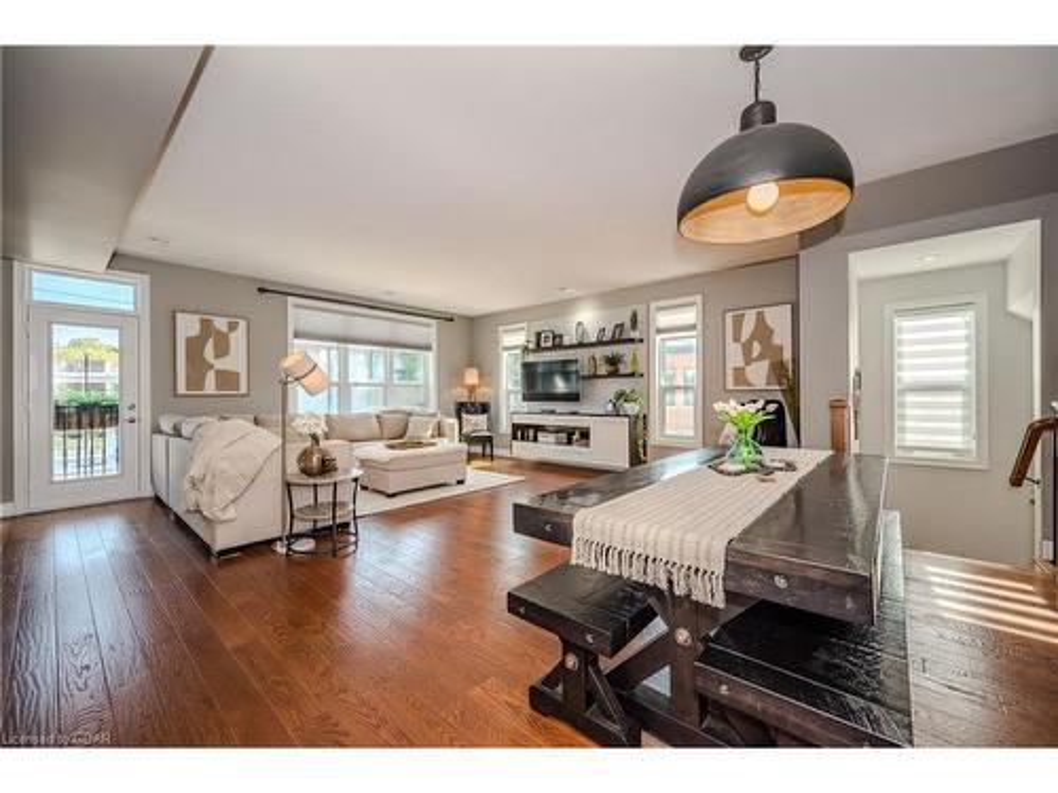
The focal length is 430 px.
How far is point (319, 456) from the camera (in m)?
3.064
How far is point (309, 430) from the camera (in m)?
3.148
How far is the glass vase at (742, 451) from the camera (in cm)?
185.8
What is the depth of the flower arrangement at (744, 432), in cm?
185.0
